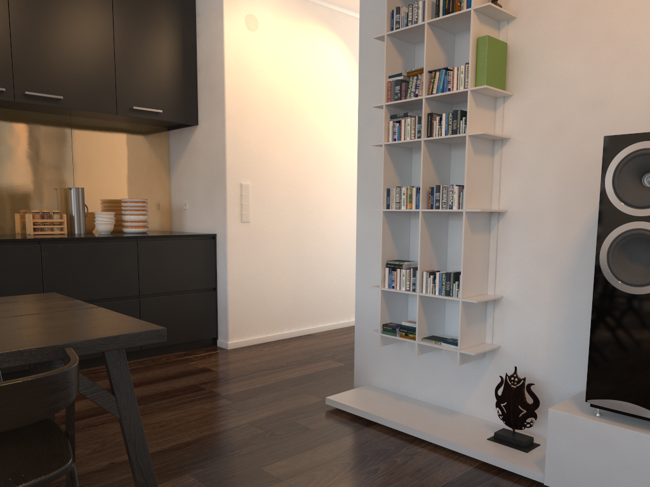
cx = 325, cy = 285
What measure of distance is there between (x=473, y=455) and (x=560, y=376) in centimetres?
52

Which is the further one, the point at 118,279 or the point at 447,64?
the point at 118,279

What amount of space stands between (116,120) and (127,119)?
4.2 inches

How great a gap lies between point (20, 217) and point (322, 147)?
7.88 ft

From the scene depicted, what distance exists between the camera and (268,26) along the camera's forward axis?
431 centimetres

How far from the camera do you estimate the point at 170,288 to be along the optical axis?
4.12 metres

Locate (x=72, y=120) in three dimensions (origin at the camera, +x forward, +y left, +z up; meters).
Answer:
(4.20, 1.89, 1.24)

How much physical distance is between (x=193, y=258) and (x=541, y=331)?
2642mm

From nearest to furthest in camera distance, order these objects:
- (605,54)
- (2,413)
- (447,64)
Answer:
(2,413) < (605,54) < (447,64)

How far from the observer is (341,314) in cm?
518

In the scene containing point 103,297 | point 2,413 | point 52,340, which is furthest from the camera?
point 103,297

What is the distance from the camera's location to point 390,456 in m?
2.46

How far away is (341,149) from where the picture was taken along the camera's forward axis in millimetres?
4975

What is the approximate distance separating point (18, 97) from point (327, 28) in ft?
8.18

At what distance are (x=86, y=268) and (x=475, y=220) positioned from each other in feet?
8.31

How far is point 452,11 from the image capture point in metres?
2.44

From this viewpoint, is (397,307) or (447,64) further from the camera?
(397,307)

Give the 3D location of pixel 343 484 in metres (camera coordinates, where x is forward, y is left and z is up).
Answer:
(2.21, -0.07, -0.78)

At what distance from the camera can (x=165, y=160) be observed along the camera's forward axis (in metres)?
4.74

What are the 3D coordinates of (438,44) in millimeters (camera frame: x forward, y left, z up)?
(2605, -529, 1122)

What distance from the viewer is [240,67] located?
165 inches

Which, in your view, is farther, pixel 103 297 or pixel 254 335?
pixel 254 335

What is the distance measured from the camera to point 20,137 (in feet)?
13.0
